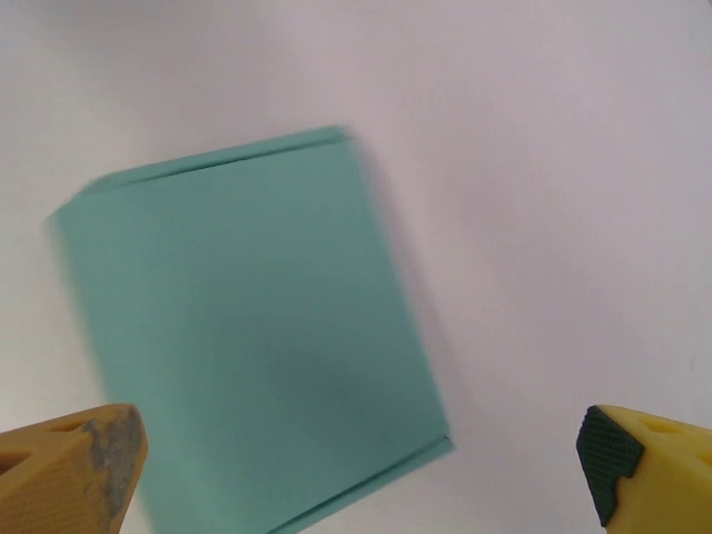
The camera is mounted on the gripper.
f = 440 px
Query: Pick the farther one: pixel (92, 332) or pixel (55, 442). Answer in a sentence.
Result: Of pixel (92, 332) and pixel (55, 442), the more remote from the camera is pixel (92, 332).
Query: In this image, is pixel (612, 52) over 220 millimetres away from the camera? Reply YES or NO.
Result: YES.
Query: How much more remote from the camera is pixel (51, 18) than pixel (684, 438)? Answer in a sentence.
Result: The additional distance from the camera to pixel (51, 18), beyond pixel (684, 438), is 127 millimetres.
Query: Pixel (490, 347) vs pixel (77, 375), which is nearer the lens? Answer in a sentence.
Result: Out of pixel (490, 347) and pixel (77, 375), closest to the camera is pixel (77, 375).
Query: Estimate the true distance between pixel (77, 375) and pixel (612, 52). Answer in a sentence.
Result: Measured in 3D, the distance from pixel (77, 375) to pixel (612, 52) is 391 millimetres.
